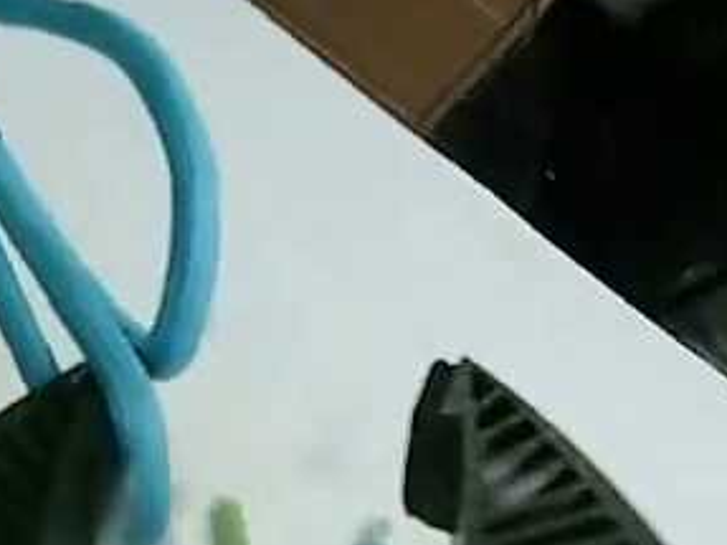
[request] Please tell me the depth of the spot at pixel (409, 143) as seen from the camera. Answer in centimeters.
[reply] It's roughly 61.9 centimeters from the lens.
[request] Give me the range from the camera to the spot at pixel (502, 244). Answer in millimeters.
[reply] Roughly 615 millimeters from the viewpoint.
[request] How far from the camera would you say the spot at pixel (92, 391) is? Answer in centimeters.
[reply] Estimated at 12.4 centimeters.
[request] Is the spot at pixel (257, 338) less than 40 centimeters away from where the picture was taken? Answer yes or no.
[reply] no
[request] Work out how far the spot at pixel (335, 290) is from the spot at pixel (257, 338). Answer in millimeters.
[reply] Roughly 57 millimeters.
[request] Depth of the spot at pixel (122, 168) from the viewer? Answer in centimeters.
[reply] It's roughly 49.1 centimeters from the lens.
